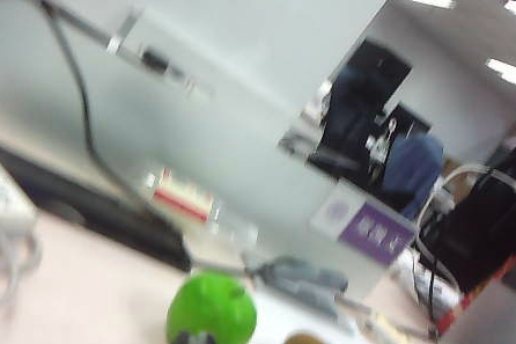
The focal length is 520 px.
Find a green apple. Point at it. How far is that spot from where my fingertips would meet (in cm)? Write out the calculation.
Where the fingertips would meet: at (195, 341), depth ≈ 9.5 cm
Green apple: at (212, 304), depth ≈ 46.1 cm
Forward = object depth − fingertip depth = 46.1 − 9.5 = 36.6 cm
Right of the fingertips ≈ -2.1 cm
Down from the fingertips ≈ 11.4 cm
Total distance = √(forward² + right² + down²) = √(36.6² + (-2.1)² + 11.4²) = 38.4 cm
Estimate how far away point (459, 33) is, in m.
6.905
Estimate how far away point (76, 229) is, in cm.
56.1
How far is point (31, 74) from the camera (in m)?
0.639
